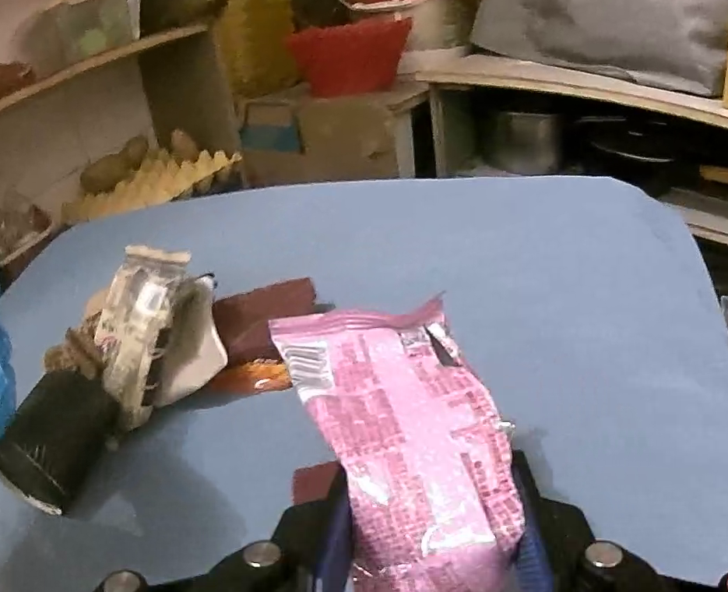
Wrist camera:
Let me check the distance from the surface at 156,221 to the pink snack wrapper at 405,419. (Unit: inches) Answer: 18.9 in
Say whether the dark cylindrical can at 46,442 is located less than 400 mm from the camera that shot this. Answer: yes
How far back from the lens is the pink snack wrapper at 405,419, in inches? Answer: Roughly 4.4 in from the viewpoint.
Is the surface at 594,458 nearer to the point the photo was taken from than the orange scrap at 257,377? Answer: yes
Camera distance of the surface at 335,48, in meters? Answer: I'd estimate 0.732 m.
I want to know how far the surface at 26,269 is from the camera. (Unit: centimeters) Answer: I'd estimate 51.8 cm.
